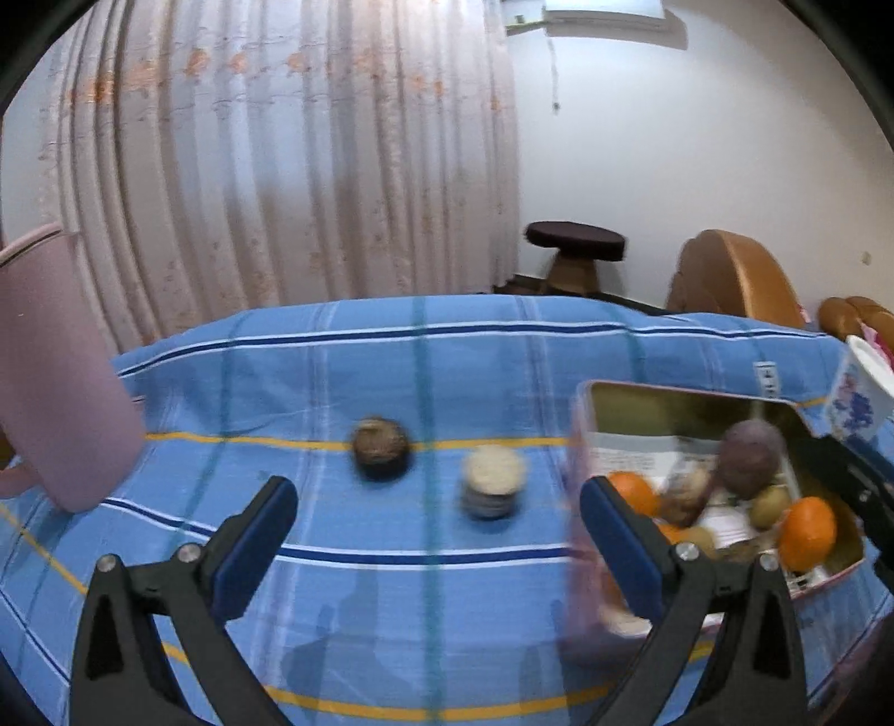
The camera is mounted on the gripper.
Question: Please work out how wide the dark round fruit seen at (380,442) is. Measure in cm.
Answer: Approximately 3.4 cm.

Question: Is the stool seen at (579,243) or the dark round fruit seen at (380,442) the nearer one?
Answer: the dark round fruit

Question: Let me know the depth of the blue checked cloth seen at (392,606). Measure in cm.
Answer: It's 13.4 cm away.

